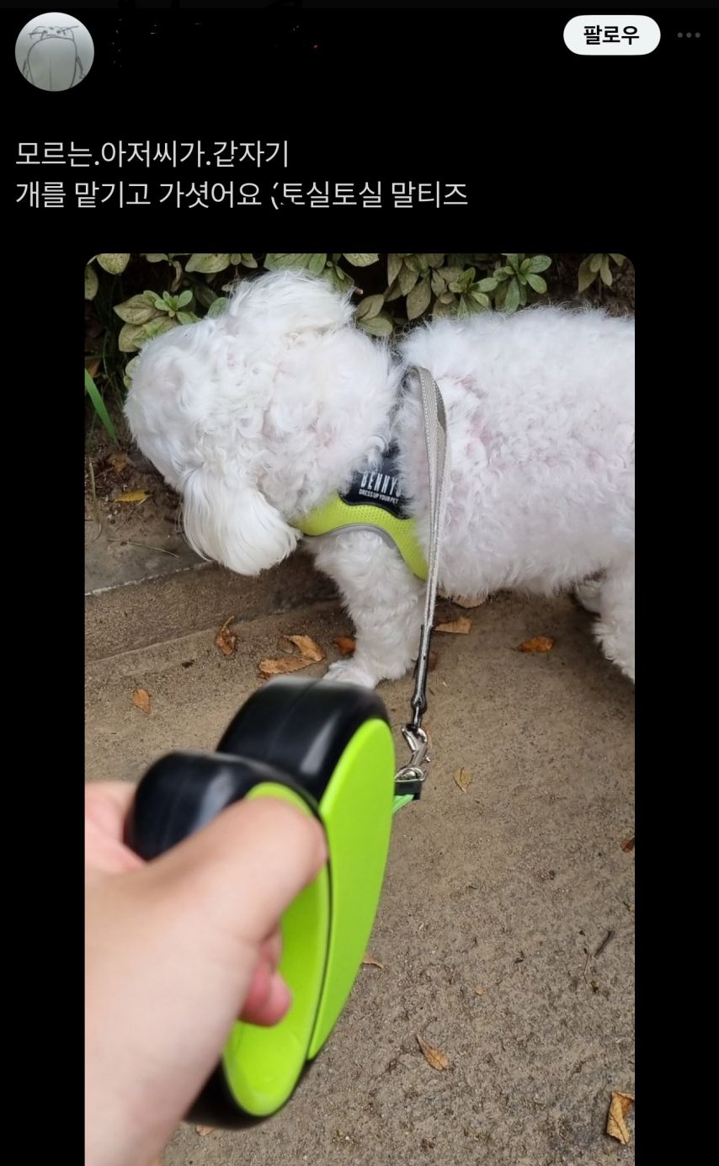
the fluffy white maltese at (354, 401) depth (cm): 50
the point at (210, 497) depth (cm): 51
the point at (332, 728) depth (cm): 31
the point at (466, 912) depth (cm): 53
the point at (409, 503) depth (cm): 52
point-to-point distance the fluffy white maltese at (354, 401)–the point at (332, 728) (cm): 24
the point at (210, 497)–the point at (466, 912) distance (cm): 29
